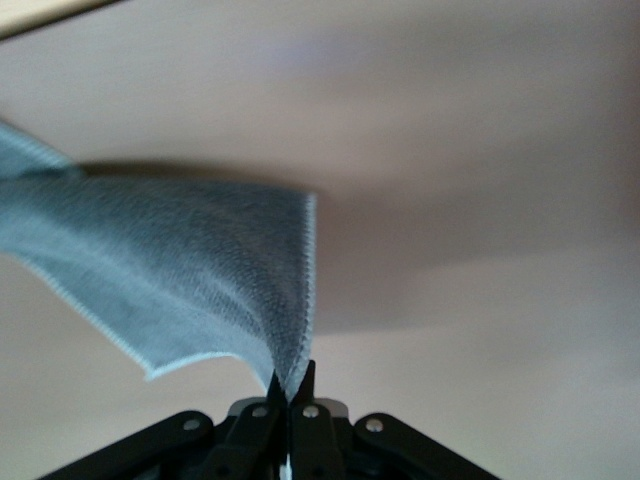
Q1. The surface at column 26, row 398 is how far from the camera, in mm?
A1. Roughly 328 mm.

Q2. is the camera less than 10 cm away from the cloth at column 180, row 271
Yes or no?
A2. no

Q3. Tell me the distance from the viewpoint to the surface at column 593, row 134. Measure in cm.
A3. The depth is 20.4 cm.

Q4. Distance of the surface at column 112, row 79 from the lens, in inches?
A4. The camera is 7.7 in from the surface at column 112, row 79.

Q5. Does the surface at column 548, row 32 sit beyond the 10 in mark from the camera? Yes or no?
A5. no

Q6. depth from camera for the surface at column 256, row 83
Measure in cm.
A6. It's 19.5 cm away.

